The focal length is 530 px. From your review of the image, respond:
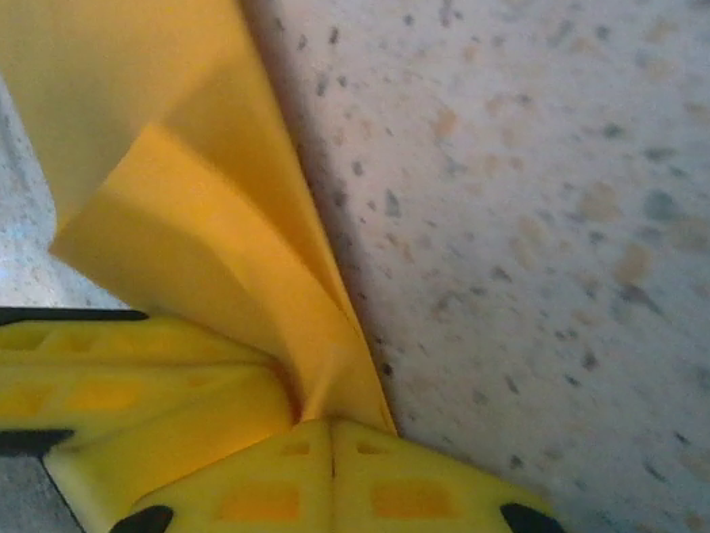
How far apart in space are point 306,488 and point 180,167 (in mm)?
58

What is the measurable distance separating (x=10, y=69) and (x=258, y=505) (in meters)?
0.150

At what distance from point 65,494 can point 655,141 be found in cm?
8.2

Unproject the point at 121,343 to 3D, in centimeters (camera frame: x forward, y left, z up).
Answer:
(10.1, 4.5, -1.5)

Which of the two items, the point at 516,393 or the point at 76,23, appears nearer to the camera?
the point at 516,393

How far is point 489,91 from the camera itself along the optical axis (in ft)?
0.200

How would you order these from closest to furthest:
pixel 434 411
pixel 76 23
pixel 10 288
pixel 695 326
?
pixel 695 326 < pixel 434 411 < pixel 76 23 < pixel 10 288

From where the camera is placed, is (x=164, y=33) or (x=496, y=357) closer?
(x=496, y=357)

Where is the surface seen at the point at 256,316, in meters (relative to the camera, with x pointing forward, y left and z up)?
(0.096, 0.018, -0.009)

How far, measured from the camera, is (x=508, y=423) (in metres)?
0.070

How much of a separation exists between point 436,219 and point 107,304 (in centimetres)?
12.4

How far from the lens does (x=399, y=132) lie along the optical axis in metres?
0.071

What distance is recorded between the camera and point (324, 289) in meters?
0.085

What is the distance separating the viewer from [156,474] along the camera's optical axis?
0.077 metres

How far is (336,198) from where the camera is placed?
0.081 meters

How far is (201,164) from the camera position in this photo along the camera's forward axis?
0.300ft

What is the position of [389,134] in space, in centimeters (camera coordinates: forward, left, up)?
(7.2, -0.5, 1.8)

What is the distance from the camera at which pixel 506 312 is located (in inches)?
2.62

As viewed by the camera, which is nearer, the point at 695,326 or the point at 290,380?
the point at 695,326

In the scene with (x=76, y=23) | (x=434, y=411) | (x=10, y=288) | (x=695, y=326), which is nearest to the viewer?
(x=695, y=326)

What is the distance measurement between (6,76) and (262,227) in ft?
0.408

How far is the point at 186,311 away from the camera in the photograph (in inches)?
4.26

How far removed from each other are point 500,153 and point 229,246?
50 mm
